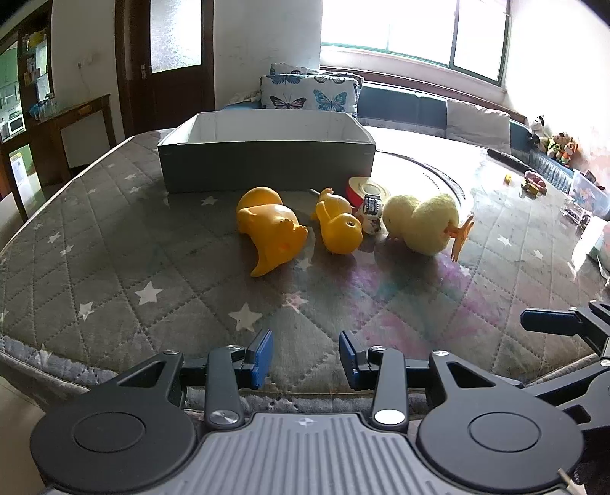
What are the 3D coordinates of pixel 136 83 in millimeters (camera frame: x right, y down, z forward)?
(-1464, -1577, 1703)

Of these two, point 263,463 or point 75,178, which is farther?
point 75,178

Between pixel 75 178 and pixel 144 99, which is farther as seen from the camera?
pixel 144 99

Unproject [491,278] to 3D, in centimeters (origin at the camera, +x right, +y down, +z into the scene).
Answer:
(19.4, 1.1, 25.5)

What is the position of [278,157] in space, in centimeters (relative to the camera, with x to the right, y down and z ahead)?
(-3.5, -13.2, 32.0)

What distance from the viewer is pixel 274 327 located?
0.202 meters

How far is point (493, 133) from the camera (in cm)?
164.0

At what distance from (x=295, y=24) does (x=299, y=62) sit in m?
0.311

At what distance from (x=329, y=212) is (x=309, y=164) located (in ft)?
0.339

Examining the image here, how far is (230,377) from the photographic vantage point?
80 millimetres

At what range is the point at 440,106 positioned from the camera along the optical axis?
1.686 m

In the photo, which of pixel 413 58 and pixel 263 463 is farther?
pixel 413 58

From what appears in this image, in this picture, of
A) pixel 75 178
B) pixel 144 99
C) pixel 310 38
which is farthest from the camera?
pixel 144 99

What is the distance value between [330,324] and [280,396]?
6.8cm

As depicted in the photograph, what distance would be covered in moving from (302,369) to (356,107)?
1.789 meters

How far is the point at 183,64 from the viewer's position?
1792 millimetres

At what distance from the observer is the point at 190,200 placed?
0.334 m

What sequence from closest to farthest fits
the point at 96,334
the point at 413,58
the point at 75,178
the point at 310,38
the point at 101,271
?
the point at 96,334, the point at 101,271, the point at 75,178, the point at 310,38, the point at 413,58

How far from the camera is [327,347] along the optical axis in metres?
0.192

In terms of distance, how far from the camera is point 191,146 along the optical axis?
29.8cm

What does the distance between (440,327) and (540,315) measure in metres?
0.086

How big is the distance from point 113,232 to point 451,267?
382mm

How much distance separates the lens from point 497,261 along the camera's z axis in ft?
0.909
